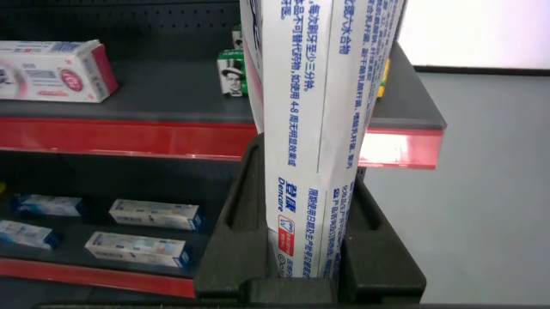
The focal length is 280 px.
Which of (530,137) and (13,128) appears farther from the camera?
(530,137)

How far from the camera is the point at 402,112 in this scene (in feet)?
0.97

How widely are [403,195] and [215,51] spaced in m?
1.28

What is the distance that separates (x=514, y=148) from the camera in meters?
1.60

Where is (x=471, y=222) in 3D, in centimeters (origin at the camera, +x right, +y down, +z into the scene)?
(92.3, 32.3, 129.6)

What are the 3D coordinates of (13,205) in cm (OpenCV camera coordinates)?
(-71.5, 14.4, 77.2)

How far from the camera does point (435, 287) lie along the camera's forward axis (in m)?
1.11

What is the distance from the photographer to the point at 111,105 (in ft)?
1.12

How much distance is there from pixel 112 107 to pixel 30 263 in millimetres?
612

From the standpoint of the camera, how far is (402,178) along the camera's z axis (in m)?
1.50

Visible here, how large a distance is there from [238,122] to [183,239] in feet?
1.55

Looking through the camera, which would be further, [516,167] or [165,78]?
[516,167]

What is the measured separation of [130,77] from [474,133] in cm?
193.7

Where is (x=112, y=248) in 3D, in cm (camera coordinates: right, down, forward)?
(-35.9, 21.3, 62.6)

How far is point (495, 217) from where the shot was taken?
1305 millimetres

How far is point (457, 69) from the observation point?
89.81 inches

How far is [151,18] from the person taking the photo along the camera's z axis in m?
0.54

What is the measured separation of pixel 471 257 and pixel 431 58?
1.69 metres

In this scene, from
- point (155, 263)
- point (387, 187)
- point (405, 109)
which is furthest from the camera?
point (387, 187)

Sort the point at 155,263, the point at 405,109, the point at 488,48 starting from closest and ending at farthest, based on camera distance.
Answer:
1. the point at 405,109
2. the point at 155,263
3. the point at 488,48

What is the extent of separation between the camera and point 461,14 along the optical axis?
199.7 centimetres

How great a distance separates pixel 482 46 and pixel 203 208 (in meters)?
2.50

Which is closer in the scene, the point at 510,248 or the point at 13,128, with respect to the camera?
the point at 13,128
